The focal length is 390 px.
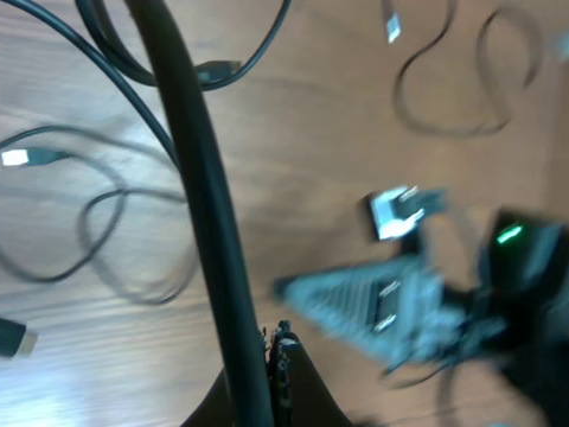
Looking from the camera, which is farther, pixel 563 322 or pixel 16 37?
pixel 16 37

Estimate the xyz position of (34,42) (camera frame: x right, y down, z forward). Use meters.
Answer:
(-0.234, -0.161, 0.353)

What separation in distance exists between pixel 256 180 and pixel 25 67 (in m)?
0.263

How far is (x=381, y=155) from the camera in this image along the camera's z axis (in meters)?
0.588

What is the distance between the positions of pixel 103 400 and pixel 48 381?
61mm

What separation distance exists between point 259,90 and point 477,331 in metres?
0.351

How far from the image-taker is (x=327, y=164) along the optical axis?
0.537m

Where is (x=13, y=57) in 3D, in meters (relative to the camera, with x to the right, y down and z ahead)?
(-0.249, -0.143, 0.345)

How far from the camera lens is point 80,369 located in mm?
394

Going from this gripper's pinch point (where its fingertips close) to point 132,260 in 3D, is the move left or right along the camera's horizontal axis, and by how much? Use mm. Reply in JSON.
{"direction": "left", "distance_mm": 162}

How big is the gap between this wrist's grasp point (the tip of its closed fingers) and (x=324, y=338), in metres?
0.488

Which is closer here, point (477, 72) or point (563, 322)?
point (563, 322)

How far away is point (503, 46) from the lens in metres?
0.724

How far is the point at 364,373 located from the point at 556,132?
0.659 meters

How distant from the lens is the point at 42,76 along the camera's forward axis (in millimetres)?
357

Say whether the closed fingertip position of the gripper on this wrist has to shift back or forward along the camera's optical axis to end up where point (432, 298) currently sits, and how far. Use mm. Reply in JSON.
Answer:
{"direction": "forward", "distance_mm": 169}

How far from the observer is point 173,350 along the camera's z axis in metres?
0.444

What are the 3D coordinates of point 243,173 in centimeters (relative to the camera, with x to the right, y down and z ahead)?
(-5.0, -4.9, 47.3)

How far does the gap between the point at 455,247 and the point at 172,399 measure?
0.528 metres

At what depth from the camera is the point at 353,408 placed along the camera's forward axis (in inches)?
23.53

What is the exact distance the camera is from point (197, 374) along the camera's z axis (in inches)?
18.17

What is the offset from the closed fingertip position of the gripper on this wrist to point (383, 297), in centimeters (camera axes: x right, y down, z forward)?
(6.6, 1.9, 14.9)

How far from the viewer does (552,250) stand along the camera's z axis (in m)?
0.274

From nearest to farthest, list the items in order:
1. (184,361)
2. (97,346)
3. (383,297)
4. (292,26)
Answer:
(383,297) < (97,346) < (184,361) < (292,26)

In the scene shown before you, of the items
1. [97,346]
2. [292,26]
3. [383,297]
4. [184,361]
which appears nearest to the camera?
[383,297]

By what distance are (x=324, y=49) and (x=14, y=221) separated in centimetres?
41.8

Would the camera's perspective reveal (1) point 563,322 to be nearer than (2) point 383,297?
No
